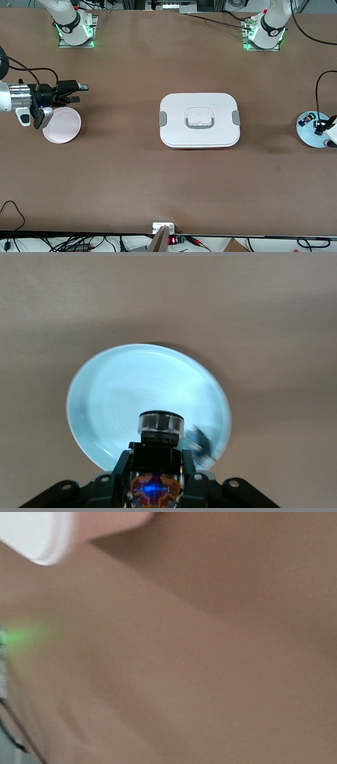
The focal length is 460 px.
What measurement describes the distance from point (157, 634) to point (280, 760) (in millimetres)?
206

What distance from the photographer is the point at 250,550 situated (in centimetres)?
45.1

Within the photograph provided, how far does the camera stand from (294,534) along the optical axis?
16.26 inches

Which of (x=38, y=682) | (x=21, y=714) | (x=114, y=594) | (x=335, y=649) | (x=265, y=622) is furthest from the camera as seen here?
(x=21, y=714)

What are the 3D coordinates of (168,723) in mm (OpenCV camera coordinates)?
(-2, 113, 621)

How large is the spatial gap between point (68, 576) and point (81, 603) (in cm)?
4.8

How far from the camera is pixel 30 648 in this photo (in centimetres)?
87.2

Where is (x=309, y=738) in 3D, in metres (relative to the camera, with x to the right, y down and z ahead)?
(0.135, 0.096, 0.465)

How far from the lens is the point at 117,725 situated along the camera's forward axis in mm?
716

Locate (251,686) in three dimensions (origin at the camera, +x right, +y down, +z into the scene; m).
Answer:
(0.086, 0.051, 0.499)

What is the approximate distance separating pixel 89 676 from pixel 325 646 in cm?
41.6

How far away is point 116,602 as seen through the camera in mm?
631

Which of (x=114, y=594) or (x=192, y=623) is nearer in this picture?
(x=192, y=623)

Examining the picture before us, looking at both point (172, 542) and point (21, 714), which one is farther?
point (21, 714)

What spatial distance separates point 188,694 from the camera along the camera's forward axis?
0.576 m

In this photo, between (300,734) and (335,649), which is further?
(300,734)

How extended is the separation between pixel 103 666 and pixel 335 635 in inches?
14.91

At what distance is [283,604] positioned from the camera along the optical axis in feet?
1.450

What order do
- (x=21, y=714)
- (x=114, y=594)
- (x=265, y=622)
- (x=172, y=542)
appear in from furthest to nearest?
(x=21, y=714)
(x=114, y=594)
(x=172, y=542)
(x=265, y=622)

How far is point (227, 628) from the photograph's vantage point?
0.499 meters

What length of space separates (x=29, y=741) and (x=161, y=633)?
559mm

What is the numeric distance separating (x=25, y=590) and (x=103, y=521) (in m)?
0.405

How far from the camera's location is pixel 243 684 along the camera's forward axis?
50.7 cm
